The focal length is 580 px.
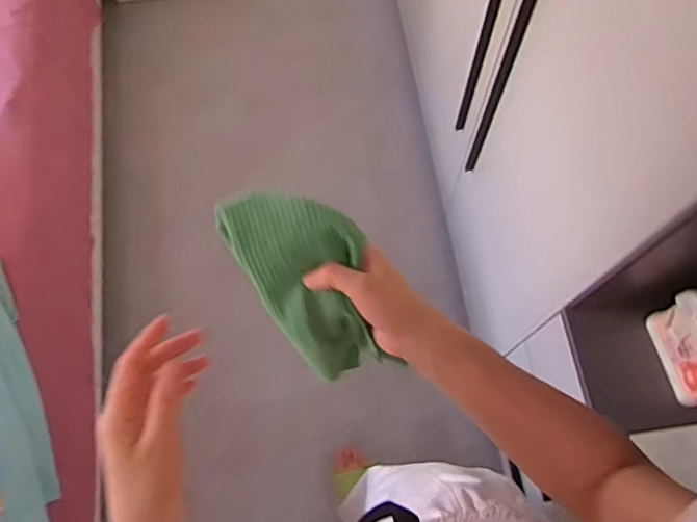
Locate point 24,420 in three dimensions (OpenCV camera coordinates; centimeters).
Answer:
(-56.9, 28.0, 102.4)

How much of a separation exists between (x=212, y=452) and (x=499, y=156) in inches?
36.32

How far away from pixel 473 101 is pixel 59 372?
3.307 ft

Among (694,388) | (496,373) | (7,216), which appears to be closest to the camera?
(496,373)

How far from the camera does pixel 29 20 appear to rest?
134.2 centimetres

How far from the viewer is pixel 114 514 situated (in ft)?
1.269

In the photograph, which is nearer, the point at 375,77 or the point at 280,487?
the point at 280,487

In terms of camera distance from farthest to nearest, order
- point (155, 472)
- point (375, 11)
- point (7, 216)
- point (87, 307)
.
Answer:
point (375, 11)
point (87, 307)
point (7, 216)
point (155, 472)

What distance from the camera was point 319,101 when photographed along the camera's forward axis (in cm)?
201.6

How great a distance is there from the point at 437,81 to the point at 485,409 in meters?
1.150

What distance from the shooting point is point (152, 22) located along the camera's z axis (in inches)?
74.20

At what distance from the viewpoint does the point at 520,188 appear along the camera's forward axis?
1.043 m

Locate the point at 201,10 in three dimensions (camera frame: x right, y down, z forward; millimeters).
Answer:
(-483, -821, 1911)

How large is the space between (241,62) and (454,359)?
173.8 cm

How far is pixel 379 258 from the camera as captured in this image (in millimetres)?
489

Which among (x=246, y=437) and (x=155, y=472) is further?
(x=246, y=437)

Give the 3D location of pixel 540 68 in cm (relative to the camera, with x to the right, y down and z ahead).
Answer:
(28.2, -28.4, 85.8)

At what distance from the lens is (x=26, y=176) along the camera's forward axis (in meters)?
1.242

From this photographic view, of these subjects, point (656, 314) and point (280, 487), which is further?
point (280, 487)

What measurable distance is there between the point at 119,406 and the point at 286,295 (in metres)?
0.159

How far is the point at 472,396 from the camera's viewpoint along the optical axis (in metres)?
0.478

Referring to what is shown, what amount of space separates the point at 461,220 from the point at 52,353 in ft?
3.039

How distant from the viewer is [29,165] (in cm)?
125.7
